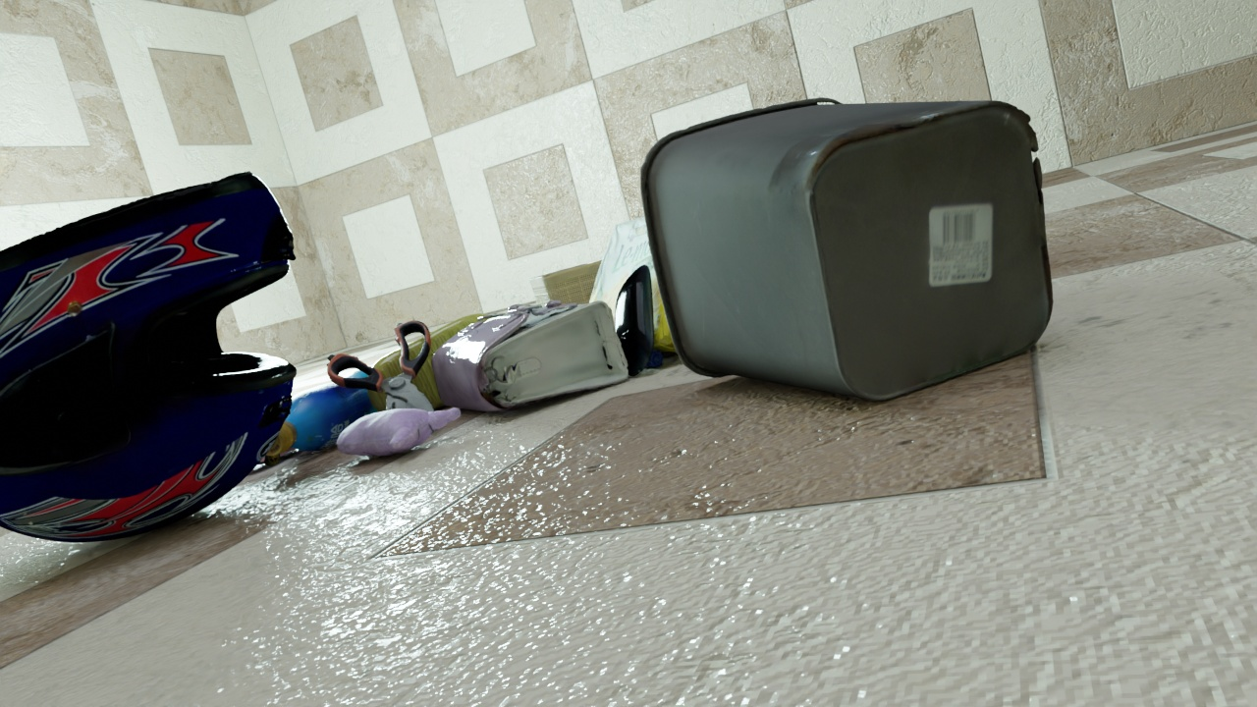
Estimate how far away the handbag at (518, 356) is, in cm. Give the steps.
Edge pixels: (434, 376), (617, 334)
True span ~ 18.8 cm
Span in the image = sqrt((617 - 434)**2 + (376 - 334)**2) = 188 px
Focal length ~ 900 px
Depth = focal length * true span / span in the image = 900 * 18.8 / 188 = 90.0 cm
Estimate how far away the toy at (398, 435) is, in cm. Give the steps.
Edge pixels: (336, 441), (458, 417)
True span ~ 11.0 cm
Span in the image = sqrt((458 - 336)**2 + (441 - 417)**2) = 124 px
Depth = focal length * true span / span in the image = 900 * 11.0 / 124 = 79.8 cm
